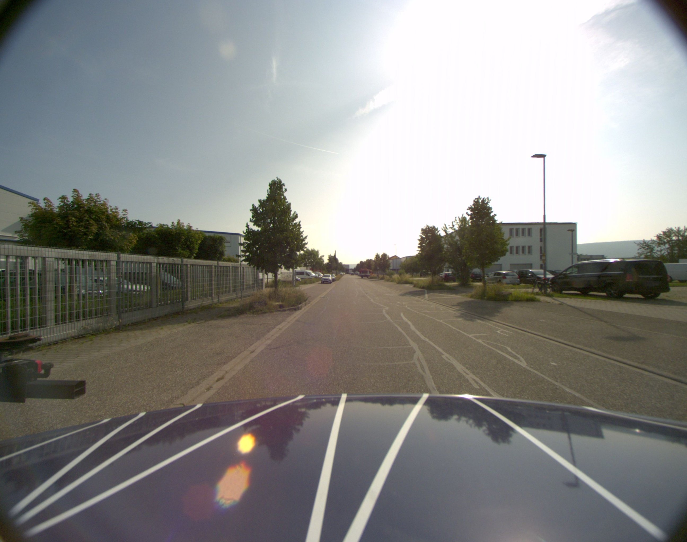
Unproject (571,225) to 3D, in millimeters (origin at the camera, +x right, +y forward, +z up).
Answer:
(38490, 41000, 8189)

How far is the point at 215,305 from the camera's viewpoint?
11.4 meters

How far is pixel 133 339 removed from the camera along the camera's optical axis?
601 cm

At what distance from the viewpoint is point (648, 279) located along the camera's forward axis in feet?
36.1

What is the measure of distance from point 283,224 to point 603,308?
13.6 meters

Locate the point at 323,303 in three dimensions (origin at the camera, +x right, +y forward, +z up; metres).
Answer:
(-1.21, 13.66, -1.71)

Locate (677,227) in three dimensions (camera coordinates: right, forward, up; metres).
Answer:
(60.31, 43.77, 8.34)

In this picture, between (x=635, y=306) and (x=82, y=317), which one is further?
(x=635, y=306)

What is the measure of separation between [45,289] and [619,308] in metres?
17.6

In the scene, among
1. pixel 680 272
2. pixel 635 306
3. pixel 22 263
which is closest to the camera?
pixel 22 263

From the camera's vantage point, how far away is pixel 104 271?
6.38m

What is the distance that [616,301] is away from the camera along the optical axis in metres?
11.2

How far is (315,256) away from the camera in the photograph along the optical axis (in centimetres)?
5590

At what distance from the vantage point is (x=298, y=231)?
1107 cm

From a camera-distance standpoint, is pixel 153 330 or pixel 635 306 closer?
pixel 153 330

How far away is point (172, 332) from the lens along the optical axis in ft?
22.1

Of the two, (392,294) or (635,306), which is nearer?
(635,306)

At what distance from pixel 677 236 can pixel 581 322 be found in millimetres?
63287

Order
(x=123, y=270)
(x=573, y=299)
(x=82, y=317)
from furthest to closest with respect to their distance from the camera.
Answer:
(x=573, y=299) → (x=123, y=270) → (x=82, y=317)

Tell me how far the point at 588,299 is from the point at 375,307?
10.5m

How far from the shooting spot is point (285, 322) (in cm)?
849

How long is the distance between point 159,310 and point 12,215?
19.3 m

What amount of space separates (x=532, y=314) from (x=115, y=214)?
1474cm
